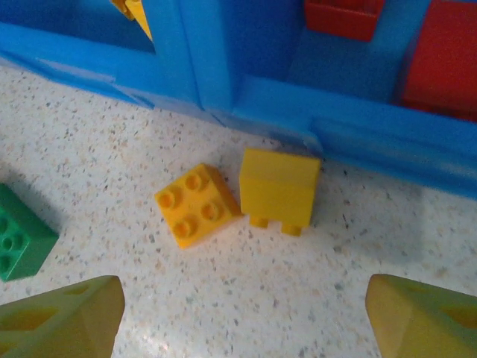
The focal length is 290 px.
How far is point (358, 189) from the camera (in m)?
0.139
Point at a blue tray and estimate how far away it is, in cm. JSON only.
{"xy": [292, 74], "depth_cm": 14.7}
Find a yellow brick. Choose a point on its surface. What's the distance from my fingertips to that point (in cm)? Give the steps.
Where the fingertips would meet: at (243, 290), depth ≈ 9.3 cm
Yellow brick: at (197, 203), depth ≈ 14.0 cm
Forward = object depth - fingertip depth = 14.0 - 9.3 = 4.7 cm
Right of the fingertips ≈ -2.1 cm
Down from the fingertips ≈ -2.4 cm
Distance = sqrt(forward^2 + right^2 + down^2) = sqrt(4.7^2 + (-2.1)^2 + (-2.4)^2) = 5.7 cm
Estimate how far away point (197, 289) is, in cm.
15.6
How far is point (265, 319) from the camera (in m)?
0.145
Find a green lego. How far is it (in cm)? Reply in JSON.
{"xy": [27, 240], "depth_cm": 16.7}
